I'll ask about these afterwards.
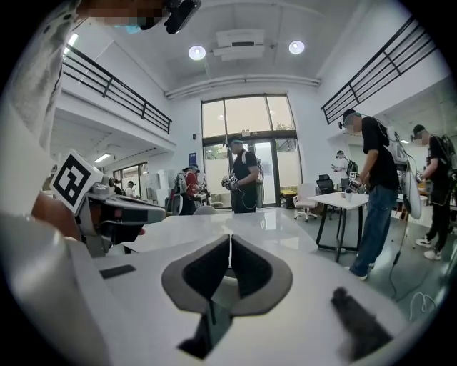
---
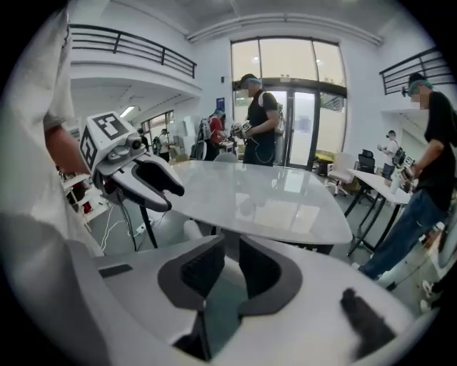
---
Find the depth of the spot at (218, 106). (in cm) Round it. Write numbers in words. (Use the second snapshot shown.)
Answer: two hundred ninety-seven centimetres
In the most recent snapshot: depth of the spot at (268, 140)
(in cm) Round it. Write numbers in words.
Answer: one hundred eight centimetres
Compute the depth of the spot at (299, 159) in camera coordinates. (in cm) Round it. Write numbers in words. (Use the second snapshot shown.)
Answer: three hundred five centimetres
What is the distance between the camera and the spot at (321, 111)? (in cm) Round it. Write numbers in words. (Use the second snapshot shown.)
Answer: two hundred twenty-two centimetres
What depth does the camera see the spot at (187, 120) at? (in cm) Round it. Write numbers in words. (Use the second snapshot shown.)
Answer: three hundred twenty-nine centimetres
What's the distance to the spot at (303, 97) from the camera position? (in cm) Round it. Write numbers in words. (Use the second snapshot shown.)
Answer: two hundred thirty centimetres
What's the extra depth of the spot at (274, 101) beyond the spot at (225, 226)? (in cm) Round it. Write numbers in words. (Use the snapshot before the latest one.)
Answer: two hundred eighty centimetres
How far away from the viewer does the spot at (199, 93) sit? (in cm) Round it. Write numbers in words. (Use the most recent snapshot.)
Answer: two hundred ninety-seven centimetres
